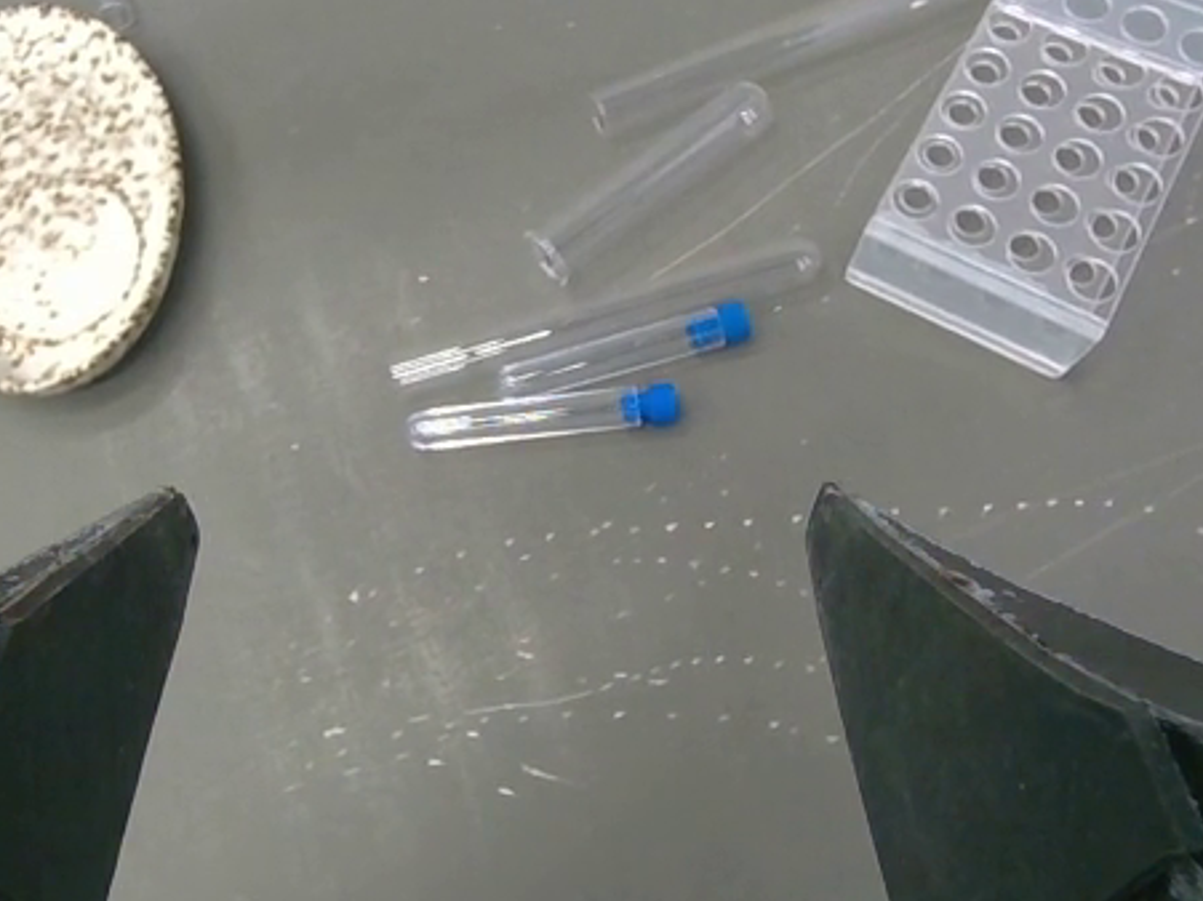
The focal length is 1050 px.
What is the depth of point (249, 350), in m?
0.364
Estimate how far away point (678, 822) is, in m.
0.300
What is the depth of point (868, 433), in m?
0.334
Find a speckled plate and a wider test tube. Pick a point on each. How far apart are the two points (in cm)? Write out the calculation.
Speckled plate: pixel (30, 187), depth ≈ 38.9 cm
Wider test tube: pixel (734, 118), depth ≈ 37.8 cm
Difference in the image plane ≈ 26.2 cm
Depth difference = 38.9 − 37.8 = 1.1 cm
Straight-line distance = √(difference in the image plane² + depth difference²) = √(26.2² + 1.1²) = 26.2 cm
